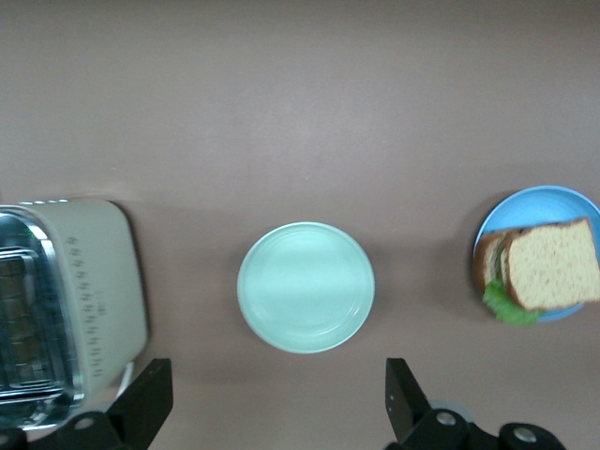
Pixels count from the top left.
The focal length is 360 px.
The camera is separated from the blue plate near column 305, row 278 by 548mm.
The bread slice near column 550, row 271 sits 476mm from the camera.
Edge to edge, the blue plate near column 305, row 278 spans 201mm.
